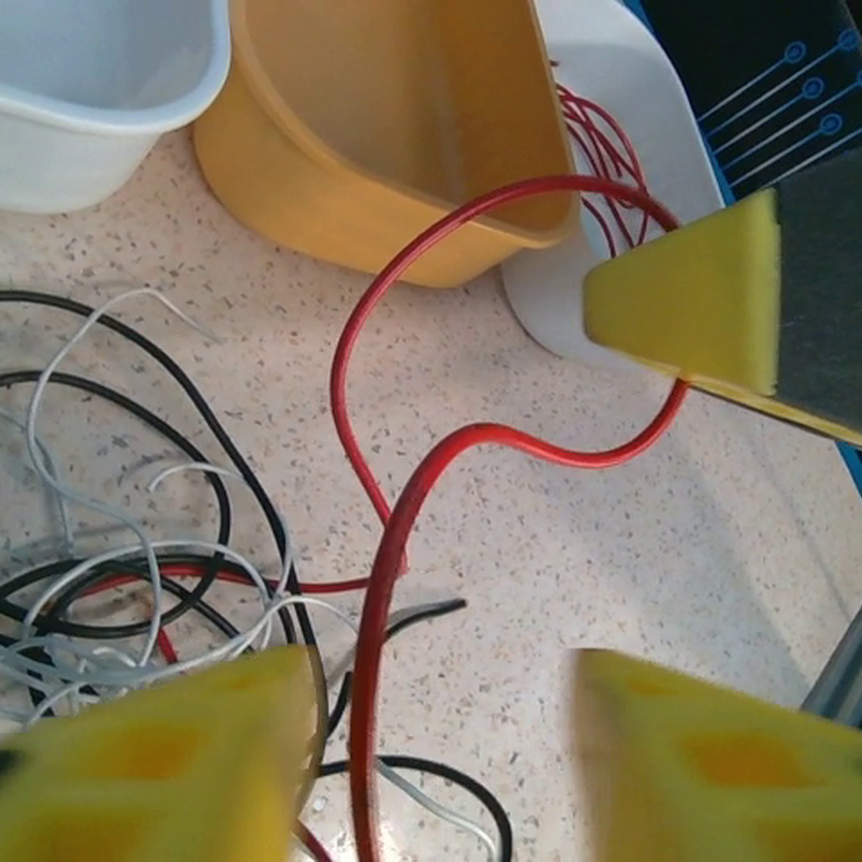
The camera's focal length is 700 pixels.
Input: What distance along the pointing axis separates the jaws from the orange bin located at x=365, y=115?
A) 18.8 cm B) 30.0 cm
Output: B
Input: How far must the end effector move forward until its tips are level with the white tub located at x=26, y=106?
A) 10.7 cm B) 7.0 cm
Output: A
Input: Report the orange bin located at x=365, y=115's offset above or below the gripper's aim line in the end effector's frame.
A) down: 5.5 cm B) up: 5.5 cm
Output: B
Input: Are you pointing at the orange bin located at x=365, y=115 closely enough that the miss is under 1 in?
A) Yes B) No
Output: B
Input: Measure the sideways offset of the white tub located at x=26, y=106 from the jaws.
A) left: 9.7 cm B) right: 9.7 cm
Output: A
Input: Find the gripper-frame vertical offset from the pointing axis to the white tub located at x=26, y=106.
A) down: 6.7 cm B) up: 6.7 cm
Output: B
